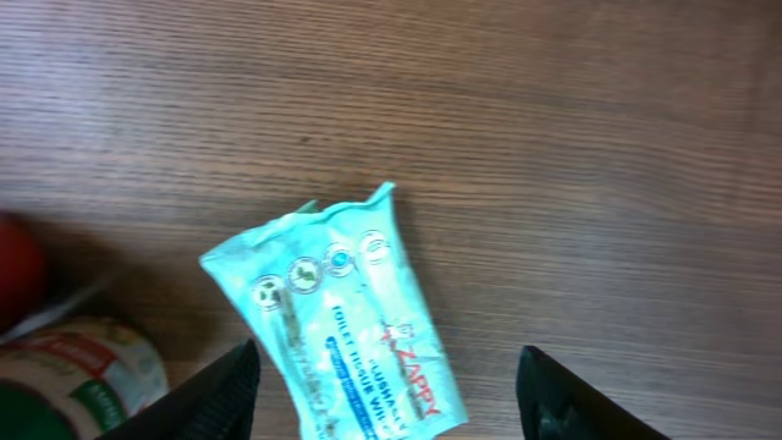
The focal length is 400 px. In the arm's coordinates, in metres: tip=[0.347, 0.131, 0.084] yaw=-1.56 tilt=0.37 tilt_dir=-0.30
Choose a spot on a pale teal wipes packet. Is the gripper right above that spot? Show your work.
Pale teal wipes packet: at (313, 274)
Going straight down, the gripper lands at: (367, 290)
Error right in the image ≈ -0.022 m
Error up in the image ≈ 0.007 m
Image right, in the arm's axes = (cos(yaw), sin(yaw)) = (cos(-1.56), sin(-1.56)) = (0.011, -1.000)
Image up, in the arm's axes = (-sin(yaw), cos(yaw)) = (1.000, 0.011)
Move = error right * image right + error up * image up = -0.022 * (0.011, -1.000) + 0.007 * (1.000, 0.011) = (0.007, 0.022) m
Goal = tip + move = (0.347, 0.131) + (0.007, 0.022) = (0.354, 0.153) m
Length of the move = sqrt(0.007^2 + 0.022^2) = 0.023 m
Lined up (within 0.02 m)? 0.023 >= 0.02, so no
